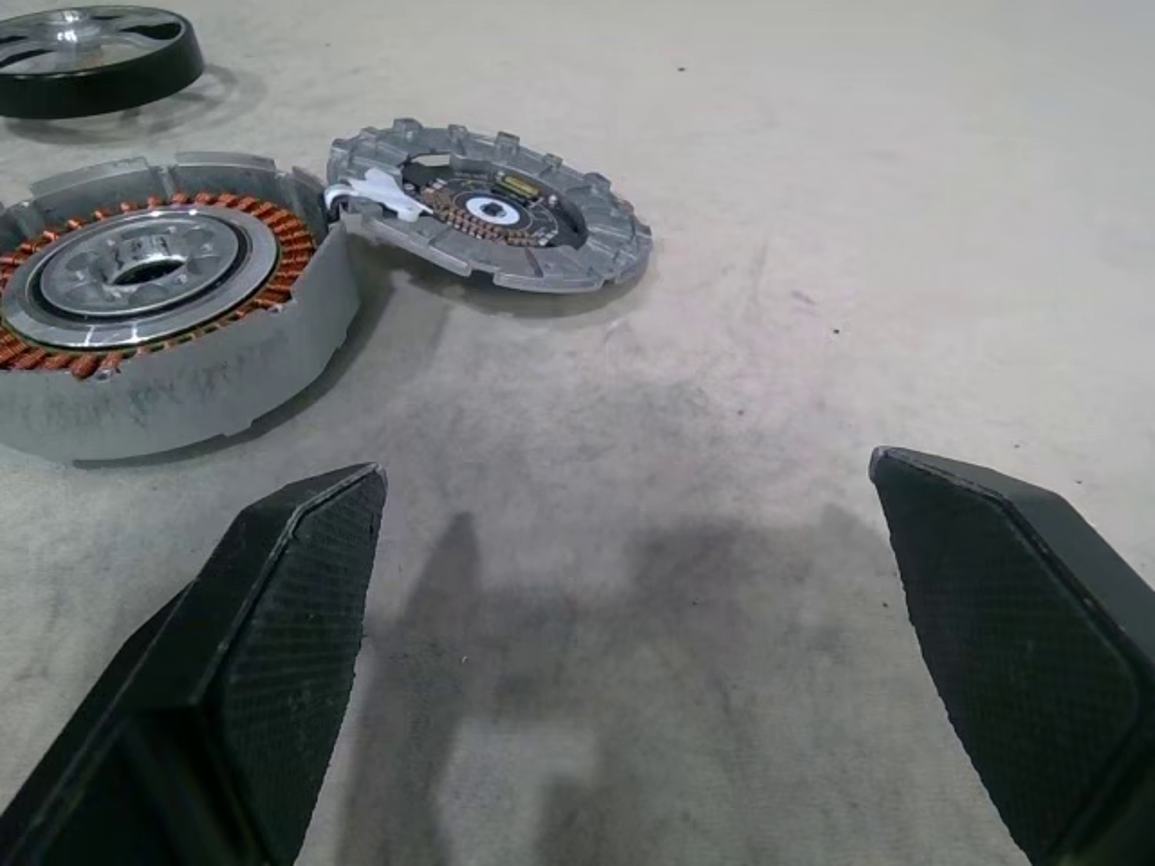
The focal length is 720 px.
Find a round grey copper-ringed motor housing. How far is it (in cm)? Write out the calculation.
Pixel: (511, 215)
Opposite edges: (329, 162), (650, 249)
Span in pixels = √((650 - 329)² + (249 - 162)²) = 333 px
Actual span ≈ 8.7 cm
Distance from the camera = focal length × actual span / span in pixels = 720 × 8.7 / 333 = 18.8 cm
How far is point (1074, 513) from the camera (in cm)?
7.3
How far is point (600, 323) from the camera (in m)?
0.185
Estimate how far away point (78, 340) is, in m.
0.139
